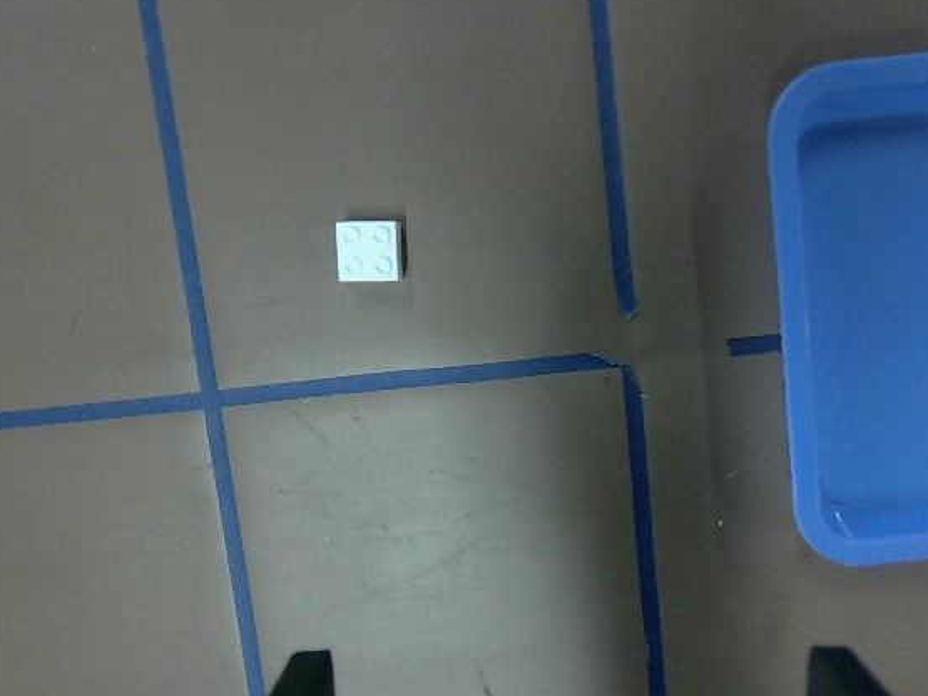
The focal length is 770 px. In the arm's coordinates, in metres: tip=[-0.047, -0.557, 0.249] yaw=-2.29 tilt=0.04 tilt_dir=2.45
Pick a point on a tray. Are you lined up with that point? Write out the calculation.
Tray: pixel (912, 295)
Spot straight below the gripper: (534, 395)
Offset right in the image ≈ 0.223 m
Offset up in the image ≈ 0.060 m
Image right, in the arm's axes = (cos(yaw), sin(yaw)) = (cos(-2.29), sin(-2.29)) = (-0.659, -0.752)
Image up, in the arm's axes = (-sin(yaw), cos(yaw)) = (0.752, -0.659)
Move = offset right × image right + offset up × image up = 0.223 × (-0.659, -0.752) + 0.060 × (0.752, -0.659) = (-0.102, -0.207) m
New position = tip + move = (-0.047, -0.557) + (-0.102, -0.207) = (-0.149, -0.764) m
Distance to move = √((-0.102)² + (-0.207)²) = 0.231 m
Lined up (within 0.02 m)? 0.231 ≥ 0.02, so no
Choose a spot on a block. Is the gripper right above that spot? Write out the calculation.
Block: pixel (372, 251)
Spot straight below the gripper: (534, 395)
Offset right in the image ≈ -0.097 m
Offset up in the image ≈ 0.088 m
Image right, in the arm's axes = (cos(yaw), sin(yaw)) = (cos(-2.29), sin(-2.29)) = (-0.659, -0.752)
Image up, in the arm's axes = (-sin(yaw), cos(yaw)) = (0.752, -0.659)
Move = offset right × image right + offset up × image up = -0.097 × (-0.659, -0.752) + 0.088 × (0.752, -0.659) = (0.130, 0.015) m
New position = tip + move = (-0.047, -0.557) + (0.130, 0.015) = (0.083, -0.542) m
Distance to move = √(0.130² + 0.015²) = 0.131 m
Lined up (within 0.02 m)? 0.131 ≥ 0.02, so no
